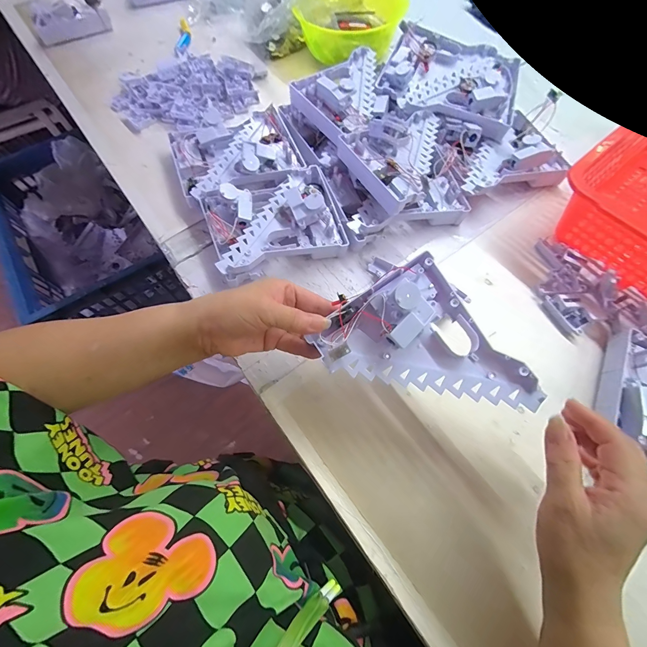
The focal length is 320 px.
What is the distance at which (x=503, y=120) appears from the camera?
1.470 feet

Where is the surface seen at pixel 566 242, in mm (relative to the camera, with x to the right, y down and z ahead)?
(309, -103, 405)

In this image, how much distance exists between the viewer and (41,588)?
159mm

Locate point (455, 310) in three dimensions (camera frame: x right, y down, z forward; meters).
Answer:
(0.116, -0.012, 0.278)

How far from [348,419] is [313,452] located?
4.8 centimetres

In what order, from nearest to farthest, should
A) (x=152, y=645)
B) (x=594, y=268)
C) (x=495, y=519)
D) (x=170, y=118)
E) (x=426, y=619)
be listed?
1. (x=152, y=645)
2. (x=426, y=619)
3. (x=495, y=519)
4. (x=594, y=268)
5. (x=170, y=118)

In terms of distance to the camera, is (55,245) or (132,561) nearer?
(132,561)

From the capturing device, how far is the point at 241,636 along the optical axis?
0.20 meters

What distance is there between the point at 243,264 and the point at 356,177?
0.20m

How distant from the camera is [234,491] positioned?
257 mm

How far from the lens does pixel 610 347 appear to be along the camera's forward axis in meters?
0.35

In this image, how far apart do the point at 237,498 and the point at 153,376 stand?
0.13 m

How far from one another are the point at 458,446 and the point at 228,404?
2.956 ft

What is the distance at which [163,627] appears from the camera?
0.572 ft

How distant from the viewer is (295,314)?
0.27 meters

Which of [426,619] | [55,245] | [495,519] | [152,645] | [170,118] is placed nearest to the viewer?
[152,645]

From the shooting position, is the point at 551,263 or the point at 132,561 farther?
the point at 551,263

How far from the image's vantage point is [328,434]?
1.078 ft

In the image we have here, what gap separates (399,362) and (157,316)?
0.684ft

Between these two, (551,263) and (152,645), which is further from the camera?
(551,263)

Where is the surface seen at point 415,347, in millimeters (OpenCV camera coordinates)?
(82, 21, 282)

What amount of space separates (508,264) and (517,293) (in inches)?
1.67

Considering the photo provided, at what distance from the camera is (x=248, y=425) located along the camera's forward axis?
1113mm
